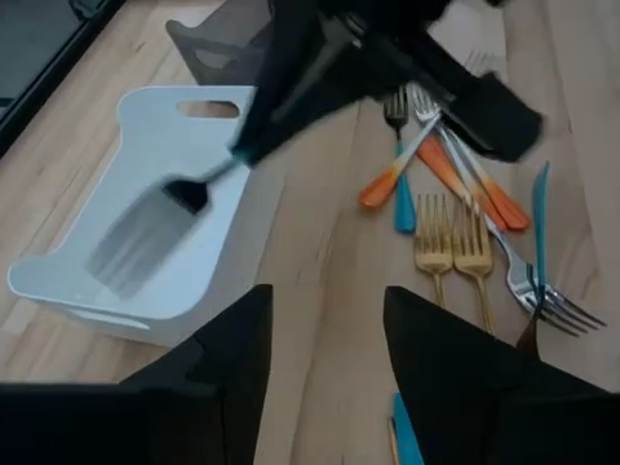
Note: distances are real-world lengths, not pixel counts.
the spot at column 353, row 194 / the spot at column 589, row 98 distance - 23.2 cm
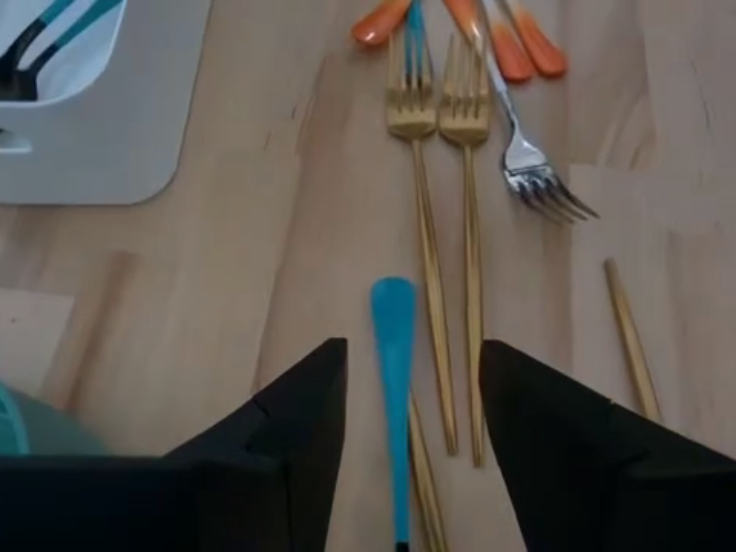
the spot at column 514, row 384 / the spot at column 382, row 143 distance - 20.1 cm
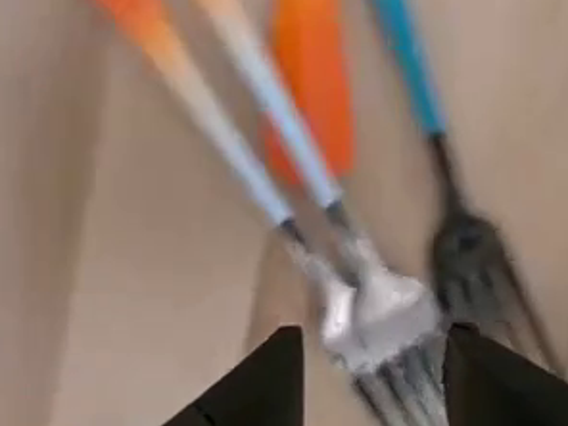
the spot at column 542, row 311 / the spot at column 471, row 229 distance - 3.3 cm
